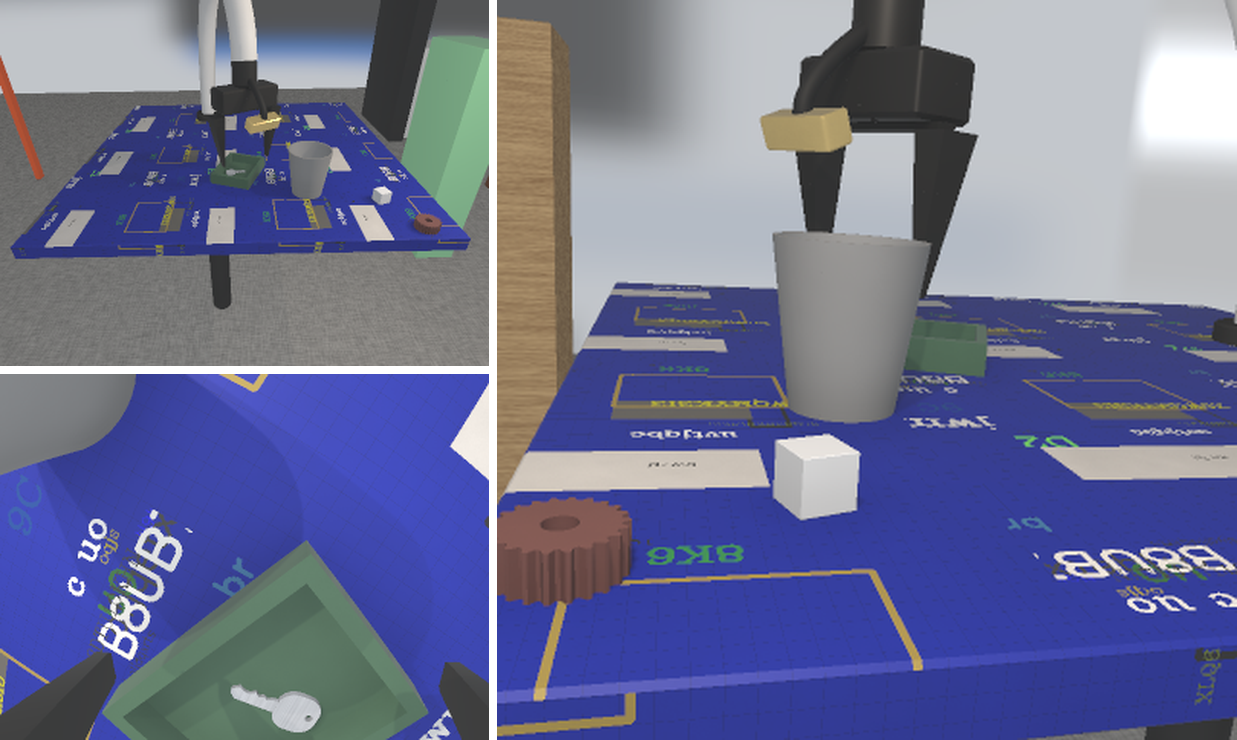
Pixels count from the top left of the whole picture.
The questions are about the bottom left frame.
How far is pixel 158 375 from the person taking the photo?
141 millimetres

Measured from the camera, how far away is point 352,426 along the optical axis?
0.458 feet

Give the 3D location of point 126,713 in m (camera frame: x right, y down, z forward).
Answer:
(-0.057, 0.071, 0.156)

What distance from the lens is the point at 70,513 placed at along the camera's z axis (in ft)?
0.525

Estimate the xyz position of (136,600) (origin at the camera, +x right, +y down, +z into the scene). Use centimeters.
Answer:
(-5.1, 1.9, 16.8)

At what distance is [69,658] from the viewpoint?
181 mm

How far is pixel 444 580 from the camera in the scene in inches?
5.94

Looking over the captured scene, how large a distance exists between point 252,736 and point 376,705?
0.067m

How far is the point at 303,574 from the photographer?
0.431 ft

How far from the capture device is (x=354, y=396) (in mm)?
136

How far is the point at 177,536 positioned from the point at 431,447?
114 mm

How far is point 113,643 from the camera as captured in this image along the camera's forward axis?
175 millimetres
